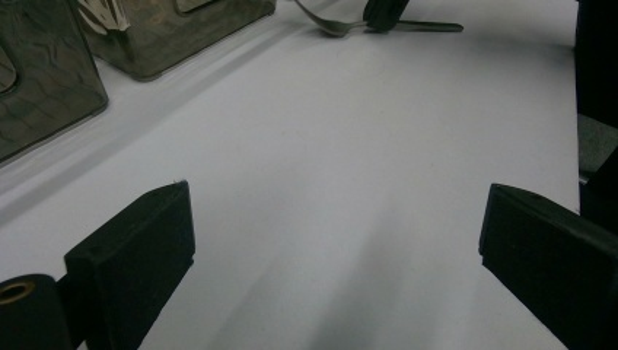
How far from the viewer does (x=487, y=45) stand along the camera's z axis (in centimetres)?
31.1

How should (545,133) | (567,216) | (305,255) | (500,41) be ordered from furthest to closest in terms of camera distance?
(500,41) → (545,133) → (305,255) → (567,216)

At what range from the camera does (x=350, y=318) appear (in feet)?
0.433

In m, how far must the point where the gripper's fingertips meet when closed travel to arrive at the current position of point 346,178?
0.067

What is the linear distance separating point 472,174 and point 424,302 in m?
0.094

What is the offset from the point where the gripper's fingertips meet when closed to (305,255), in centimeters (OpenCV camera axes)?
(-1.1, 3.0, 3.3)

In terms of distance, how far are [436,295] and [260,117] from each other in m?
0.139

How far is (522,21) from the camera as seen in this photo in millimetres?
364

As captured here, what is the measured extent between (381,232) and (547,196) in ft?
0.384

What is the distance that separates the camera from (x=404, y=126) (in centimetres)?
21.6

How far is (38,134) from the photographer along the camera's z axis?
156 millimetres

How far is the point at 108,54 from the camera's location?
0.197 meters

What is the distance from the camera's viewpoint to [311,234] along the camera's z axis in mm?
154

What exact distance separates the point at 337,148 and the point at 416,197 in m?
0.054

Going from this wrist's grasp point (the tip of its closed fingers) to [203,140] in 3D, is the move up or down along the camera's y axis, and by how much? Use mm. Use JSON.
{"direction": "up", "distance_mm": 27}

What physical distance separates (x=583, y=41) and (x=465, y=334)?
0.335m

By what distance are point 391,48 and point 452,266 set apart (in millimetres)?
200

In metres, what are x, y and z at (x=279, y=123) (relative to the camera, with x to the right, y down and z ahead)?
(-0.019, -0.033, 0.199)

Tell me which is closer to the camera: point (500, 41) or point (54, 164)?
point (54, 164)

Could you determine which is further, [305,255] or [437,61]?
[437,61]

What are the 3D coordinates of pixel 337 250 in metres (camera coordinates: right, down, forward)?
(0.013, 0.036, 0.151)

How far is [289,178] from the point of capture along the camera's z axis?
173mm

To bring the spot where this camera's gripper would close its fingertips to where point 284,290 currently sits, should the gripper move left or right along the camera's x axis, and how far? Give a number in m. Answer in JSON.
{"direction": "left", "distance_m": 0.020}

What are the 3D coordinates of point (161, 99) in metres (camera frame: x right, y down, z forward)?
(-0.092, -0.047, 0.196)

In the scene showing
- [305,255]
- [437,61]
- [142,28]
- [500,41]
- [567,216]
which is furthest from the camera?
[500,41]

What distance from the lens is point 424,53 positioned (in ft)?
0.928
